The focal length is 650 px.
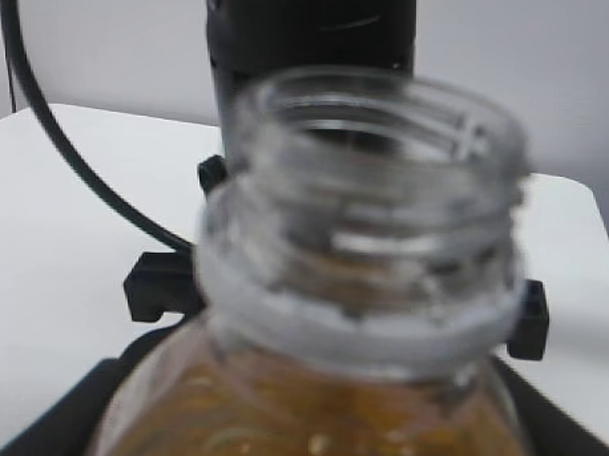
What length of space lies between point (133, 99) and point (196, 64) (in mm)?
72

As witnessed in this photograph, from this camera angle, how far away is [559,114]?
48.6 centimetres

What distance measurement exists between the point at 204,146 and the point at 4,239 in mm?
179

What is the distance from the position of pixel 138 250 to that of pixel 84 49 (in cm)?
26.6

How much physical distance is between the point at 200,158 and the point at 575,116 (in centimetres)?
27.6

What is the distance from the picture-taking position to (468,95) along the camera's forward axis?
494mm

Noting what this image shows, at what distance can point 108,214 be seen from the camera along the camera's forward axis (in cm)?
40.1

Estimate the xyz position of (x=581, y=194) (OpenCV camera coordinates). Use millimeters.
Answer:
(198, -24, 477)

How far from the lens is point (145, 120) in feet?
1.786

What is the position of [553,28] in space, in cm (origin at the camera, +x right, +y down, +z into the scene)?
(17.2, -13.8, 45.8)

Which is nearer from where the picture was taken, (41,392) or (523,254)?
(41,392)

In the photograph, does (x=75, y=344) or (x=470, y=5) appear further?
(x=470, y=5)

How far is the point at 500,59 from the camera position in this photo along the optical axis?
477 millimetres

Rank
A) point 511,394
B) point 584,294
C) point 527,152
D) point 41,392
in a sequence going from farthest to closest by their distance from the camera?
point 527,152 > point 584,294 > point 41,392 > point 511,394

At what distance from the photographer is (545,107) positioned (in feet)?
1.595

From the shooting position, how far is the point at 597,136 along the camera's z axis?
1.596 ft

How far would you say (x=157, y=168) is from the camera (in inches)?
18.32

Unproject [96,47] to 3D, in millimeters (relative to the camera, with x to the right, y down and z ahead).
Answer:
(-176, -153, 548)

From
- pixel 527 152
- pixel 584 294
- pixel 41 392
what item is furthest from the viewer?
pixel 527 152

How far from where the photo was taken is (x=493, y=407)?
0.102m

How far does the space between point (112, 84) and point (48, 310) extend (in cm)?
29.9

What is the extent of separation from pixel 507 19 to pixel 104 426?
0.439 meters
